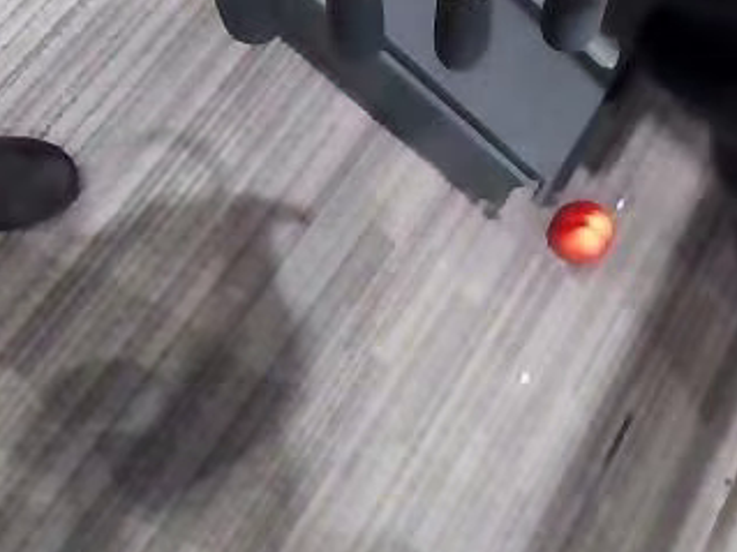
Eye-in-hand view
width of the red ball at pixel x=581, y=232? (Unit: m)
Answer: 0.064 m
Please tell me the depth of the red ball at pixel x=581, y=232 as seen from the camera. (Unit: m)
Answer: 0.672 m
